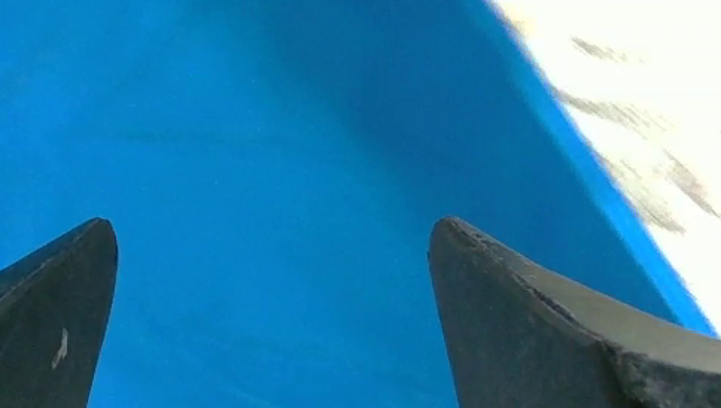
- point (638, 109) depth estimate: 23.4 centimetres
- point (315, 298) depth estimate: 29.7 centimetres
- point (29, 398) observed depth: 9.4 centimetres
- point (108, 112) distance from viewpoint: 27.8 centimetres
- point (125, 301) range from camera: 32.5 centimetres
- camera range to point (97, 137): 28.5 centimetres
- depth at point (43, 67): 27.6 centimetres
